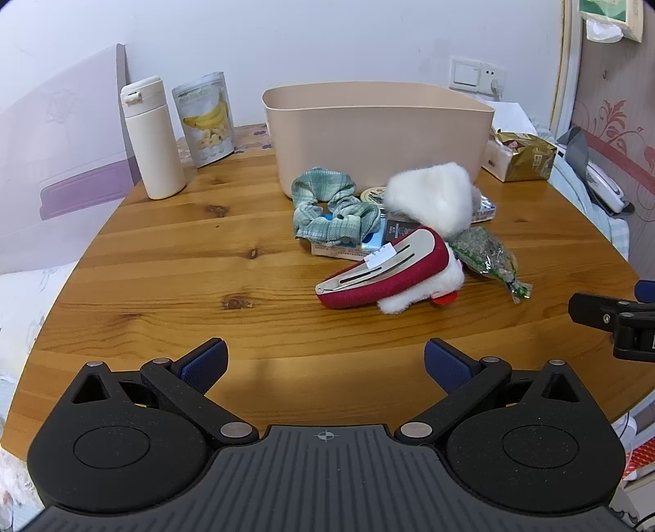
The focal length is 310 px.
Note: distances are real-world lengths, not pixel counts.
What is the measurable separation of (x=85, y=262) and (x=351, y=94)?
457mm

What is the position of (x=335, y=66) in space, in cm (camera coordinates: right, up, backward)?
(2.1, 45.2, -57.8)

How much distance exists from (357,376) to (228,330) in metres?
0.10

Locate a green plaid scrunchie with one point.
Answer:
(332, 210)

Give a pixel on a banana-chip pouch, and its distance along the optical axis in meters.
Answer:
(205, 118), 0.436 meters

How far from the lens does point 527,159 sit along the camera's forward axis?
1.240 feet

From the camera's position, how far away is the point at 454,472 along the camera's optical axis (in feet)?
0.15

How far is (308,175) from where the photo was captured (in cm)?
27.3

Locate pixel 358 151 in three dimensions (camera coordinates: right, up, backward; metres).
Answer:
(0.034, 0.123, -0.306)

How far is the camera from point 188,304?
9.57 inches

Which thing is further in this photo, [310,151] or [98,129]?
[98,129]

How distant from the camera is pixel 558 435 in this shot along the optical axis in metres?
0.05

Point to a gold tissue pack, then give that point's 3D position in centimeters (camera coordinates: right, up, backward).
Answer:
[518, 157], at (29.0, 16.7, -37.4)

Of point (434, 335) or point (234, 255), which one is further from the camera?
point (234, 255)

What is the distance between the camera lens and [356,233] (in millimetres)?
243

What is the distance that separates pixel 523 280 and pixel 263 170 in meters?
0.38

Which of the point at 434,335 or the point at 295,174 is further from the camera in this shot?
the point at 295,174

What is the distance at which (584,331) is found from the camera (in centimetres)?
19.7

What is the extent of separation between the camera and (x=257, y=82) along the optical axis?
1.917ft

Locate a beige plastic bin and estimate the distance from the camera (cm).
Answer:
(377, 135), 29.4 cm

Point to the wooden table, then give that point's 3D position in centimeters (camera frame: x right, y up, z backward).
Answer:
(184, 262), at (-14.3, 0.6, -28.6)

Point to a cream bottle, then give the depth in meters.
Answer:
(152, 139), 0.332 meters

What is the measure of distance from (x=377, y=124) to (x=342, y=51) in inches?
16.93
